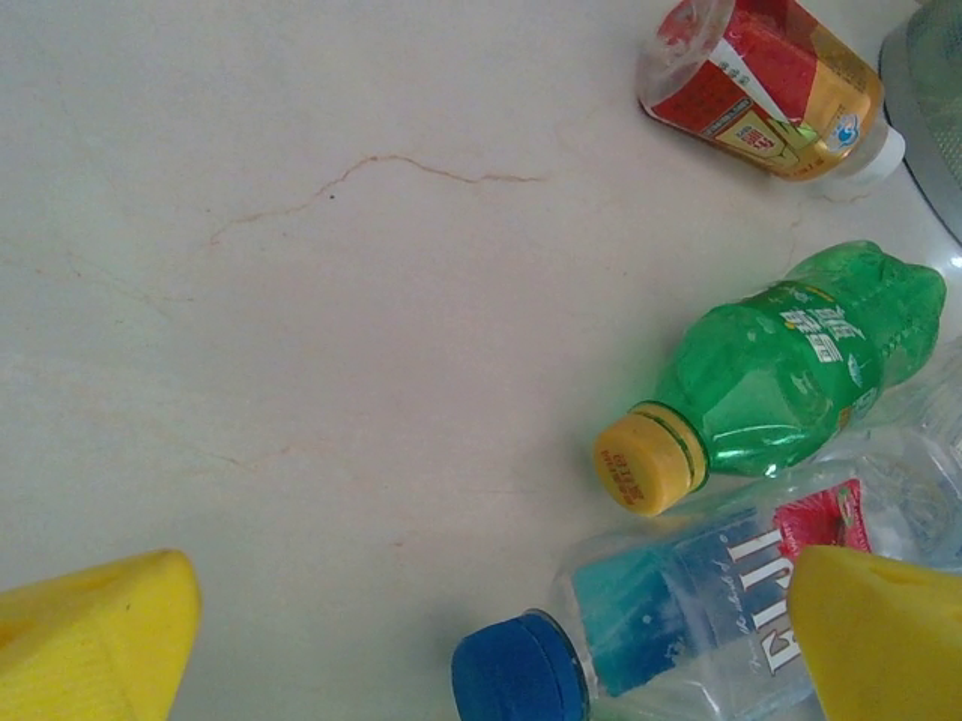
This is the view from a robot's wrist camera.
> Please check if the green bottle's width goes beyond 70 millimetres.
Nope
